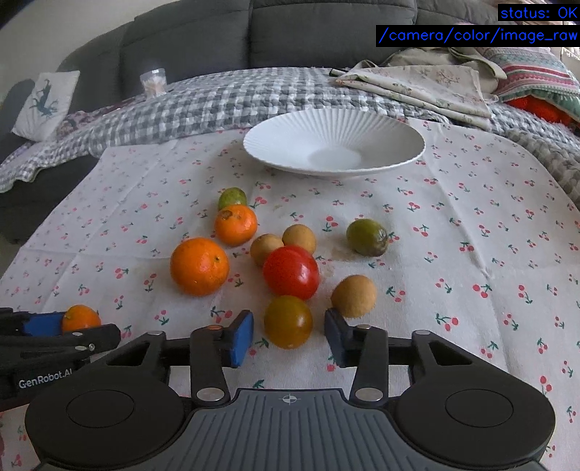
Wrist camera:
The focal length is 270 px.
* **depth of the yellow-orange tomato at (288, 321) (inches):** 6
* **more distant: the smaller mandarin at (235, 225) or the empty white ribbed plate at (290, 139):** empty white ribbed plate
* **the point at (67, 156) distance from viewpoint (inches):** 19
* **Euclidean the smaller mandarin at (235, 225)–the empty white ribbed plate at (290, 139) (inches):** 7
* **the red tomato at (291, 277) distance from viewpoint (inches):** 6
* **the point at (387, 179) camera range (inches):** 11
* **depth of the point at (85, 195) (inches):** 13
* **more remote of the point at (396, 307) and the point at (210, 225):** point at (210, 225)
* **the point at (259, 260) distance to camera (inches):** 8
